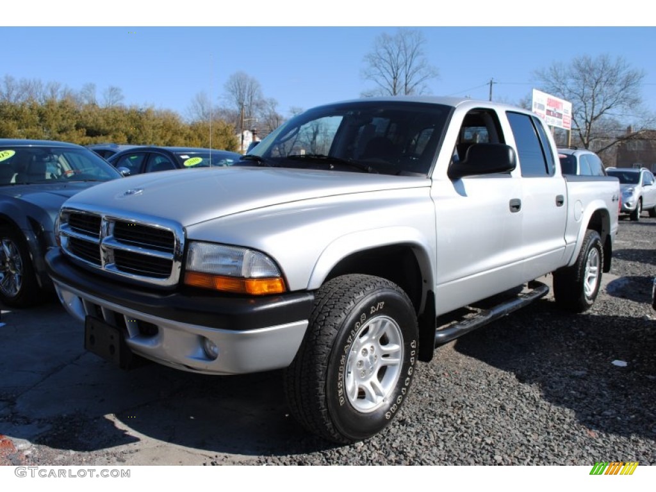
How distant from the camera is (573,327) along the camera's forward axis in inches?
200

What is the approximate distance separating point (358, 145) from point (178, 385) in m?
1.94

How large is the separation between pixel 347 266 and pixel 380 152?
0.91 metres

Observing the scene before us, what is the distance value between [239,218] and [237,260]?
22 cm

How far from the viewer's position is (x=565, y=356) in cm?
429

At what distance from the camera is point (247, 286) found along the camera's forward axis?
7.72 feet

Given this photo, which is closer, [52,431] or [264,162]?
[52,431]

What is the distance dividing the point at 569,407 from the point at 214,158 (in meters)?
6.59

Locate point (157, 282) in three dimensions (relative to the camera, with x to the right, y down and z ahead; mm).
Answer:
(-774, 164, 2520)

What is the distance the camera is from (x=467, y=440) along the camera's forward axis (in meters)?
2.91

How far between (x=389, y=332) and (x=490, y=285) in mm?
1124

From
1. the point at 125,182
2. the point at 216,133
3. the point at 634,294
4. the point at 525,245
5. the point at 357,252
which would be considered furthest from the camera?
the point at 216,133

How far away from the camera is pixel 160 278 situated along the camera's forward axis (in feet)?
8.25

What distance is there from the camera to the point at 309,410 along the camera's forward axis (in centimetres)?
256

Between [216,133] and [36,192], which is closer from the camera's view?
[36,192]

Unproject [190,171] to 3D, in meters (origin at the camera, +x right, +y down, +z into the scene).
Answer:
(-0.85, -0.46, 3.42)

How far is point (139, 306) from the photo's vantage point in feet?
8.14

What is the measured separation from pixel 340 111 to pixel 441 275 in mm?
1470

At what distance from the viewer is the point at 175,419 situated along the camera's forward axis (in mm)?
3102

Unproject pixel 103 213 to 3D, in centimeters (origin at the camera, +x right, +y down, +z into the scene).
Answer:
(-113, -16, 279)

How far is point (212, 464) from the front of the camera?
265cm

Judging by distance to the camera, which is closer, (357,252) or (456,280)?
(357,252)

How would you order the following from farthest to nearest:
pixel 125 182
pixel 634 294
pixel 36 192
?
pixel 634 294 → pixel 36 192 → pixel 125 182
